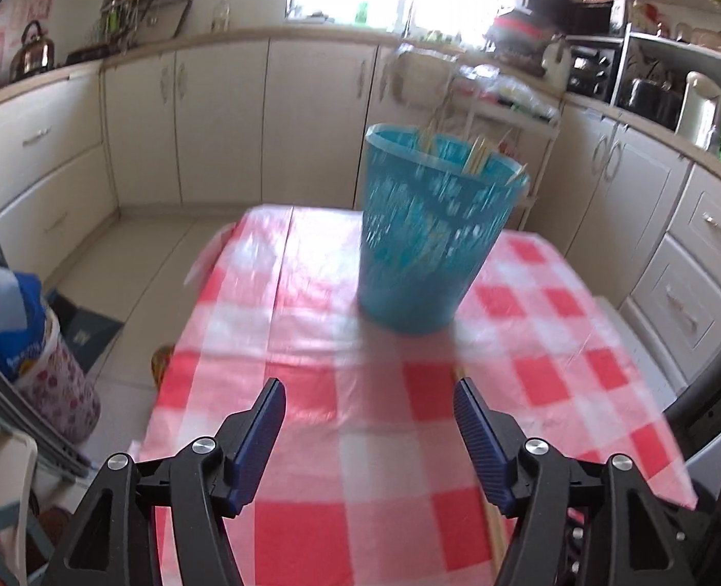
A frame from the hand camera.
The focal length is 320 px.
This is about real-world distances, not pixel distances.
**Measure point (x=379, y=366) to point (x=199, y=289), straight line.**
Around 34.7 cm

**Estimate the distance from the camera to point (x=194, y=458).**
Around 6.5 cm

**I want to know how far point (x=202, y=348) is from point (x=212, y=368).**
Around 2.4 cm

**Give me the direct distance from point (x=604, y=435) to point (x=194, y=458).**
Around 33.7 cm

